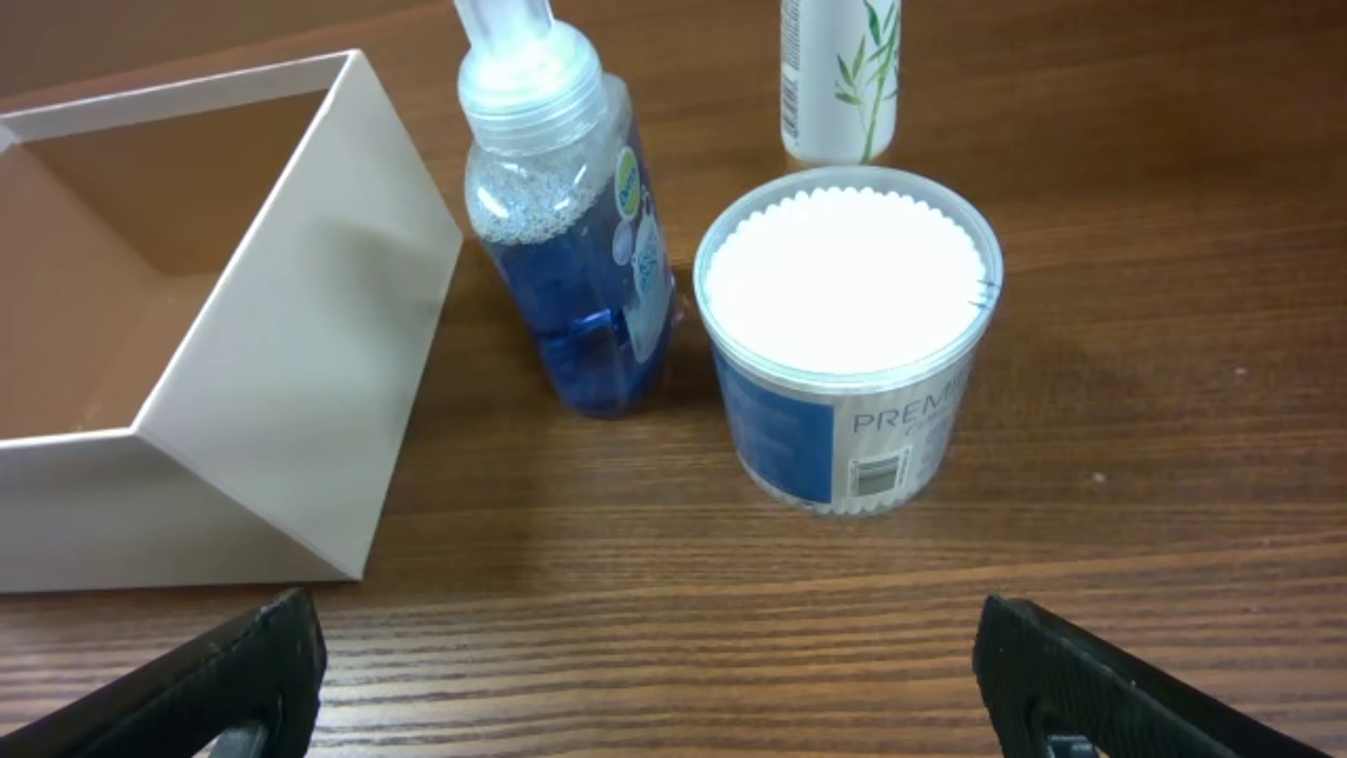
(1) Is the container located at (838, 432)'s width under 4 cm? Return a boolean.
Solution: false
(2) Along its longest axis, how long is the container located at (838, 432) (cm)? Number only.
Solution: 10.8
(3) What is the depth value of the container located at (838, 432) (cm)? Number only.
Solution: 18.2
